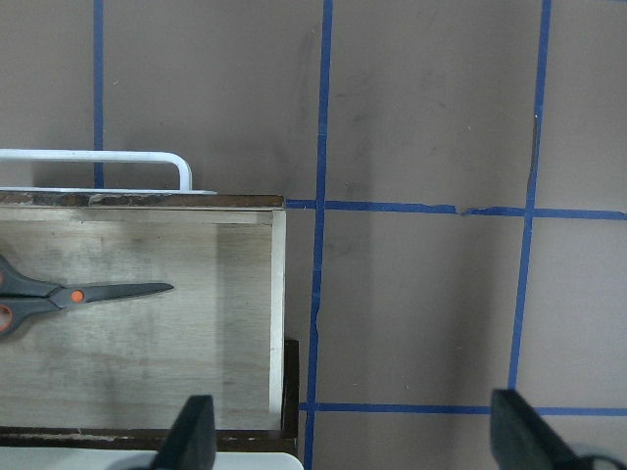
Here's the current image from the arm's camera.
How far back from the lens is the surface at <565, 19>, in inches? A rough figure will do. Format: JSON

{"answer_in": 19}

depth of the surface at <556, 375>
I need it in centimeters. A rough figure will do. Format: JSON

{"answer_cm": 54}

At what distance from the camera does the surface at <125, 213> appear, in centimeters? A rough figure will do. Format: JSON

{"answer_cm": 35}

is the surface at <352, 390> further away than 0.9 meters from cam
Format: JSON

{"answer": false}

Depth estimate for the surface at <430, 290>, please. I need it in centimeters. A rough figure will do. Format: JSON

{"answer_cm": 53}

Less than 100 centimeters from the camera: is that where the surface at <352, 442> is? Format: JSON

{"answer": true}

